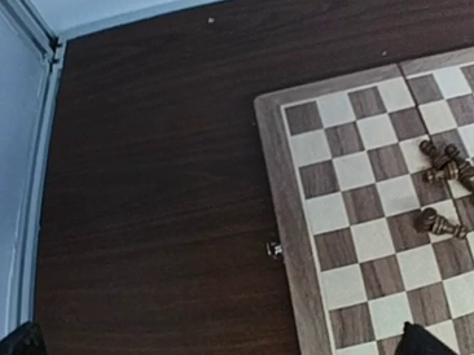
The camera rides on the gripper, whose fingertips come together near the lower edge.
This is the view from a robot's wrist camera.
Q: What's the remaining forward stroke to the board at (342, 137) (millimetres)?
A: 272
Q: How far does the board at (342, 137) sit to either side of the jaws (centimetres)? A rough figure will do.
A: right: 10
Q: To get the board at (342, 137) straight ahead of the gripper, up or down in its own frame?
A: down
